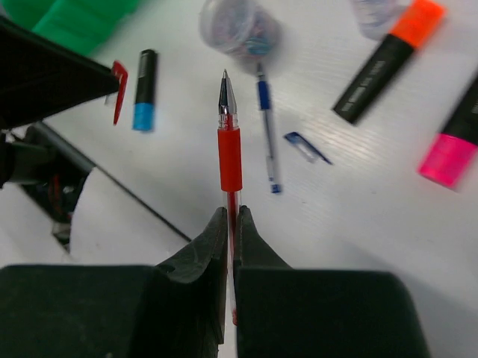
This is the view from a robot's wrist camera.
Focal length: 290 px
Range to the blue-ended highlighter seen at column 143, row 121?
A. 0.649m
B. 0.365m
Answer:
B.
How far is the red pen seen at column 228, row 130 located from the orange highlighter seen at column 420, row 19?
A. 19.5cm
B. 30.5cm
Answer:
A.
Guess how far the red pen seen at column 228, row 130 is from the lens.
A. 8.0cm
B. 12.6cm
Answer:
B.
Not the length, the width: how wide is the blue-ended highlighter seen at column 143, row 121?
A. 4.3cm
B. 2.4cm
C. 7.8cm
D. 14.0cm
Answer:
B.
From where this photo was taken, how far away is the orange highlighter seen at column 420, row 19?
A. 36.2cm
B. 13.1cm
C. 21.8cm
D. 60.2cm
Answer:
C.
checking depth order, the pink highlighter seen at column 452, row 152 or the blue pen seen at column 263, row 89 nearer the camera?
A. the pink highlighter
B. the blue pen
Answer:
A.
